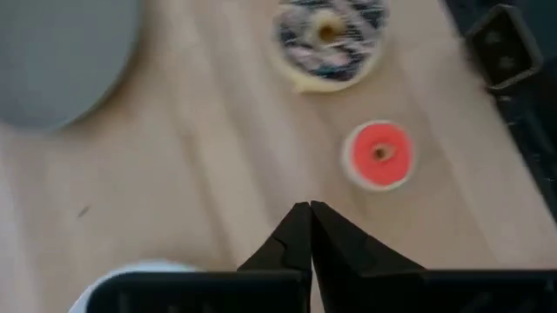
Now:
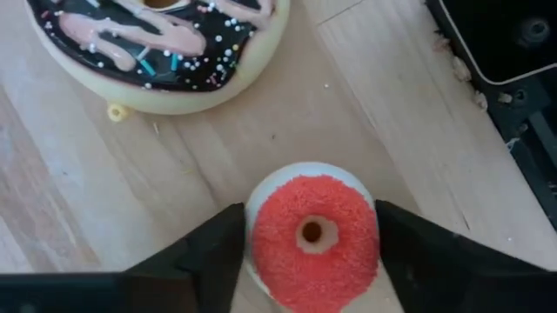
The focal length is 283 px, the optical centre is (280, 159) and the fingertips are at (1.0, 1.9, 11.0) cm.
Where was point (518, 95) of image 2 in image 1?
[513, 96]
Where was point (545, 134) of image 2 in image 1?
[532, 121]
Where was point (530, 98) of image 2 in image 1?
[521, 99]
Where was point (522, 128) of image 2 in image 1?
[518, 117]
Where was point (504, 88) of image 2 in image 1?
[504, 91]
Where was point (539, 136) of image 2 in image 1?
[530, 124]
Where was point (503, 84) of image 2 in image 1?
[503, 90]
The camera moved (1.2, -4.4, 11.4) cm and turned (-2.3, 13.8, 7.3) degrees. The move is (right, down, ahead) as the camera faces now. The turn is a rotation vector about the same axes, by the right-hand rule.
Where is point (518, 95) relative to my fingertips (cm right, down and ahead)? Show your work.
Match in image 1: (513, 96)
Lens distortion: small
Without the rotation = (513, 96) rotated by (2.3, -13.8, -7.3) degrees = (409, 72)
Shift in x = 409 - 518 = -109 px
Pixels from centre = 409 - 280 = 129 px
Depth = (focal length × move right - pixels from centre × move ahead) / shift = (283 × 1.2 - 129 × 11.4) / (-109) = (339.6 - 1470.6) / (-109) = -1131 / (-109) = 10.4 cm
Right of the camera ≈ 8.9 cm
Down from the camera ≈ -2.4 cm
From the fingertips = (right, down, depth) - fingertips = (8.9, -2.4, 10.4) - (1.0, 1.9, 11.0) = (7.9, -4.3, -0.6) cm
Would the fingertips close on that exact spot? no
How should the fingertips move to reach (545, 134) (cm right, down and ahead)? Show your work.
Match in image 1: (532, 121)
Lens distortion: small
Without the rotation = (532, 121) rotated by (2.3, -13.8, -7.3) degrees = (425, 93)
Shift in x = 425 - 545 = -120 px
Pixels from centre = 425 - 280 = 145 px
Depth = (focal length × move right - pixels from centre × move ahead) / shift = (283 × 1.2 - 145 × 11.4) / (-120) = (339.6 - 1653) / (-120) = -1313.4 / (-120) = 10.9 cm
Right of the camera = (x - centre x) × depth / focal length = (545 - 280) × 10.9 / 283 = 10.2 cm
Down from the camera = (y - centre y) × depth / focal length = (134 - 159) × 10.9 / 283 = -1.0 cm
From the fingertips = (right, down, depth) - fingertips = (10.2, -1.0, 10.9) - (1.0, 1.9, 11.0) = (9.2, -2.9, -0.1) cm
Would the fingertips close on that exact spot? no
